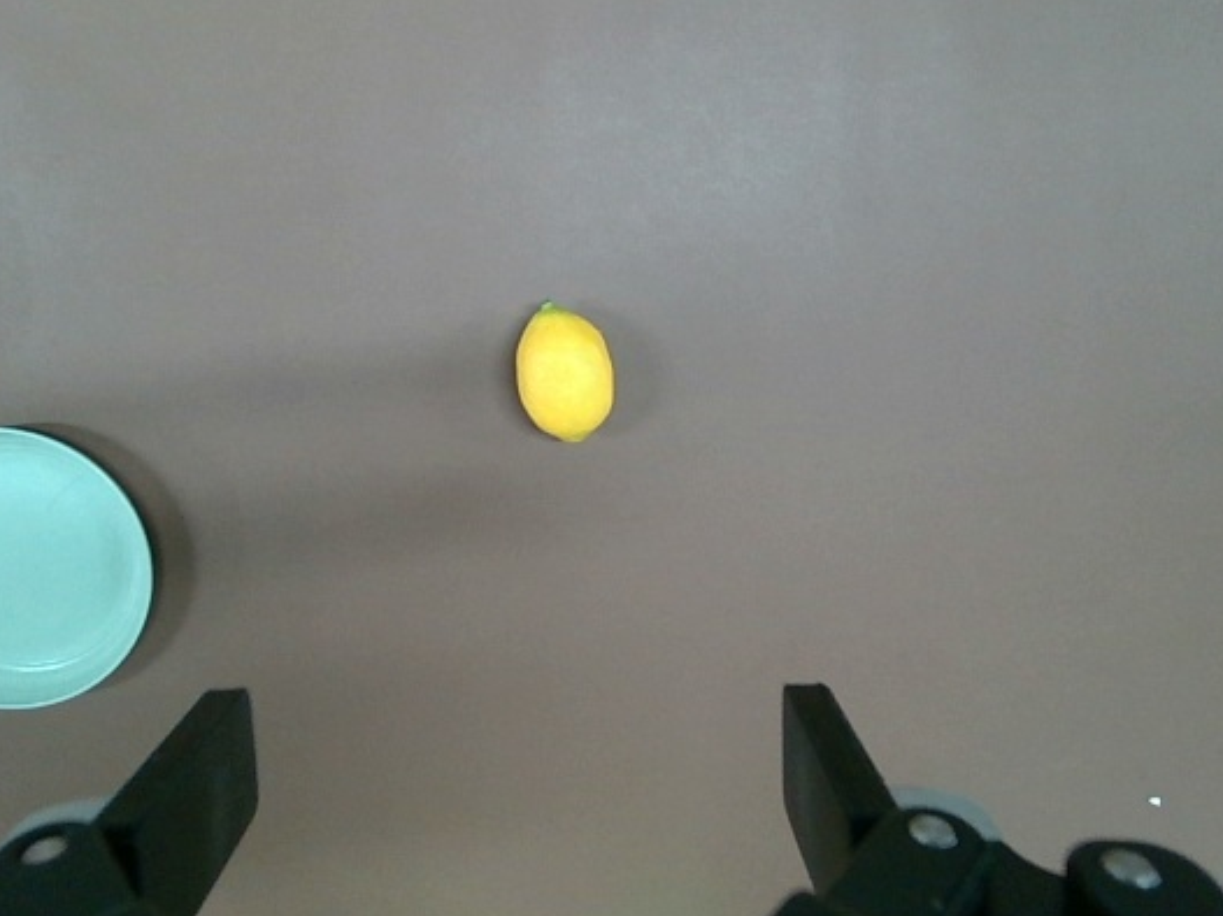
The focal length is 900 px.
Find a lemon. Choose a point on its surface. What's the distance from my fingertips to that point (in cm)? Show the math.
Where the fingertips would meet: at (520, 698), depth ≈ 16.4 cm
Lemon: at (566, 373), depth ≈ 55.4 cm
Forward = object depth − fingertip depth = 55.4 − 16.4 = 39.0 cm
Right of the fingertips ≈ 0.2 cm
Down from the fingertips ≈ -5.8 cm
Straight-line distance = √(forward² + right² + down²) = √(39.0² + 0.2² + (-5.8)²) = 39.4 cm
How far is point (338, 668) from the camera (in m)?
0.64
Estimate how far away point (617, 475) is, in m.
0.62
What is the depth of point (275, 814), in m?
0.65
